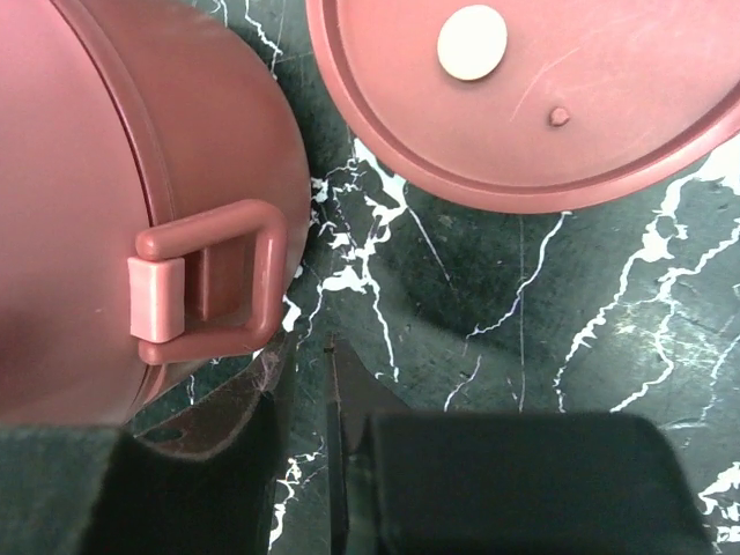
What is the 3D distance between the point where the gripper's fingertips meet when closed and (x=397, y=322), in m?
0.07

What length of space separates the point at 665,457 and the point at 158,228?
92 millimetres

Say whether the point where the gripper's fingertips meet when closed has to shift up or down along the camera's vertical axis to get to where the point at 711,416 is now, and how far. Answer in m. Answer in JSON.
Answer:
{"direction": "down", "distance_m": 0.028}

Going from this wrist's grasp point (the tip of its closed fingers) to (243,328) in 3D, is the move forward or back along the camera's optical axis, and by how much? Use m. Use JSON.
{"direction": "back", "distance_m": 0.024}

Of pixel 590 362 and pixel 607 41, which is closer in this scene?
pixel 607 41

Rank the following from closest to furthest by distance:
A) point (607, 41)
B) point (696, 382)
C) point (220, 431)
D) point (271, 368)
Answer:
point (220, 431)
point (271, 368)
point (607, 41)
point (696, 382)

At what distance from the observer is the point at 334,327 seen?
0.22 metres

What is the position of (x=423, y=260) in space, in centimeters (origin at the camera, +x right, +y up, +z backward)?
(2.0, 0.6, -19.5)

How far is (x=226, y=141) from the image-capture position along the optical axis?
0.426 ft

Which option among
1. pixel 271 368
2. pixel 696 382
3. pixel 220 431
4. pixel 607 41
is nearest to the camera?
pixel 220 431

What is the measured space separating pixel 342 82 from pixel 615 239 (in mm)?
105

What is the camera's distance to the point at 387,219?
0.20 meters

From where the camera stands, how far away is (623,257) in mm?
171

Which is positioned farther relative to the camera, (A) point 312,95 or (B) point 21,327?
(A) point 312,95

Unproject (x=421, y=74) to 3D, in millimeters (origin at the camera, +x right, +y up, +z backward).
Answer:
(17, 69, -173)

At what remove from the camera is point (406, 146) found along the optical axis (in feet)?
0.59

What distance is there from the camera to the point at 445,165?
0.580 ft

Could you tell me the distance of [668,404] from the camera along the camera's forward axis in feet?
0.59

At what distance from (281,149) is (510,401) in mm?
128

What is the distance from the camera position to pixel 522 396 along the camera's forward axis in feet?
0.65

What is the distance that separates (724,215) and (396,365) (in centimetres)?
12.3

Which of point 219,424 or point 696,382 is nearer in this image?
point 219,424

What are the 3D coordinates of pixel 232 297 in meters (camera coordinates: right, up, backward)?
(-0.034, -0.005, -0.122)

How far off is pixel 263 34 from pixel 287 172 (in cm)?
6.9

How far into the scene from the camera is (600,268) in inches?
6.88

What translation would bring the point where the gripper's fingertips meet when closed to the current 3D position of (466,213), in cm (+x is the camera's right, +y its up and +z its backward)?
(5.4, 4.2, -3.7)

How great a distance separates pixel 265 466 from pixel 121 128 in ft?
0.23
